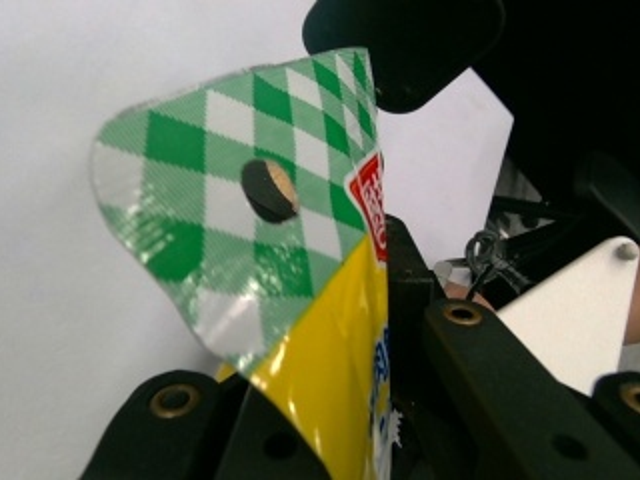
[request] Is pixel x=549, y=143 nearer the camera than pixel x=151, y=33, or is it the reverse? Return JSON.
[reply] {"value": "pixel x=151, y=33"}
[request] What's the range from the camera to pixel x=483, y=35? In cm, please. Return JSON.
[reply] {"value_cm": 19.2}
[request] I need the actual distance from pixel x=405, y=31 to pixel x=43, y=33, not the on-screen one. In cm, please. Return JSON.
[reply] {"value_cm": 19.5}
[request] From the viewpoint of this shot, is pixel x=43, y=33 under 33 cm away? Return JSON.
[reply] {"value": true}
